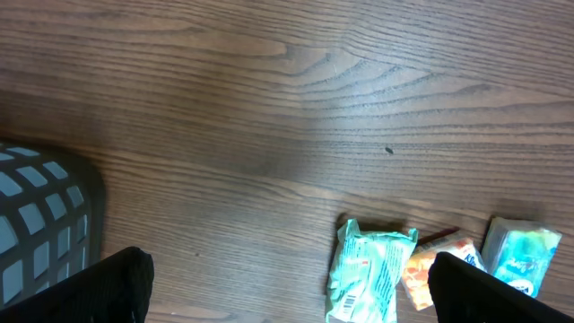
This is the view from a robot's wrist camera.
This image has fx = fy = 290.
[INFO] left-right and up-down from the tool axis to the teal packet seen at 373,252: right by 3.1 in, down by 4.7 in
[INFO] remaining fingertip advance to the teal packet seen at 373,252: 5.3 in
